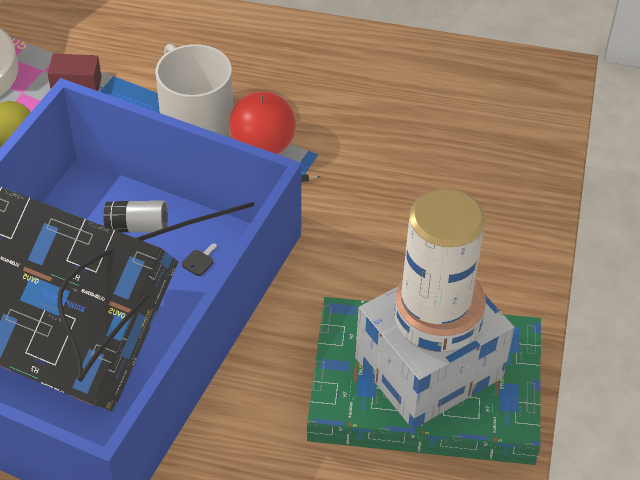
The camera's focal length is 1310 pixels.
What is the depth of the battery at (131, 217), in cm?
135.1
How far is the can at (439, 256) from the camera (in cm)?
114.8
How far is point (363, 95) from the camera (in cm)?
163.2
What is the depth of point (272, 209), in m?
1.35
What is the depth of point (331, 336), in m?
1.35
